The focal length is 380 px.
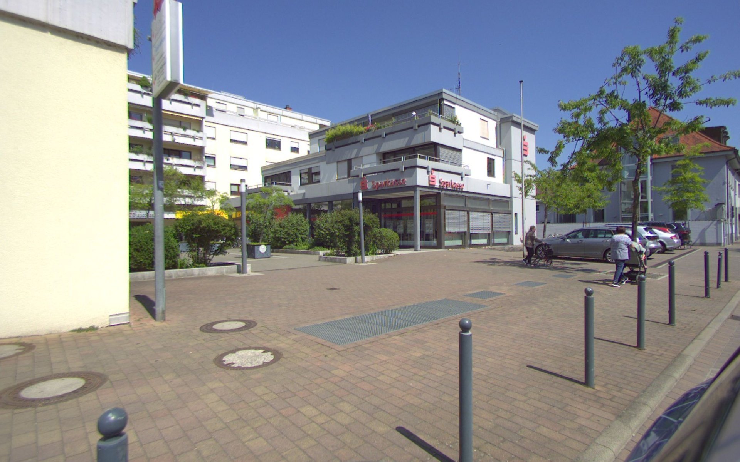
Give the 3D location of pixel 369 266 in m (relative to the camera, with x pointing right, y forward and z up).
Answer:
(0.17, 14.47, -1.45)

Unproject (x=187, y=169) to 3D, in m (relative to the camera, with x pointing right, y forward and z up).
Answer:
(-16.31, 35.16, 5.10)

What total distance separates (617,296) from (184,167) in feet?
116

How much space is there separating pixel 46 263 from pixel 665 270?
16.1 meters

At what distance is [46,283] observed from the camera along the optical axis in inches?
195

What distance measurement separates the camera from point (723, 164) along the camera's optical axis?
30.5 metres

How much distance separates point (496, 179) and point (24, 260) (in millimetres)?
27195

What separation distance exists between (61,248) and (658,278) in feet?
45.4

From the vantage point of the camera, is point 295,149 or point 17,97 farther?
point 295,149

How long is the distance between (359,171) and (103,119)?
18.7 m

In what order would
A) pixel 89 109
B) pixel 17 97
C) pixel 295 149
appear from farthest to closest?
1. pixel 295 149
2. pixel 89 109
3. pixel 17 97

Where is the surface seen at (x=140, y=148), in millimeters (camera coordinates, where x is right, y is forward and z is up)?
(-19082, 32443, 6385)

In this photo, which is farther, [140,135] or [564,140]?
[140,135]

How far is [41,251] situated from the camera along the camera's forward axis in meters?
4.93

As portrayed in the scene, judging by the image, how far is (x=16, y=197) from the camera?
4.77 meters

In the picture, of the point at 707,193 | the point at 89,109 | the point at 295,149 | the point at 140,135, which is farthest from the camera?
the point at 295,149

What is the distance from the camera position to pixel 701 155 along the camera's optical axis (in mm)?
31416

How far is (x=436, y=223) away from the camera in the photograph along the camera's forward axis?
75.9ft

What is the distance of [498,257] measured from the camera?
16937 mm

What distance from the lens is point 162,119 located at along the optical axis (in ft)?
19.2

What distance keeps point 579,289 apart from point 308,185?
2124cm

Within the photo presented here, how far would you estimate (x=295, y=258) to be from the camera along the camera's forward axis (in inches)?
806
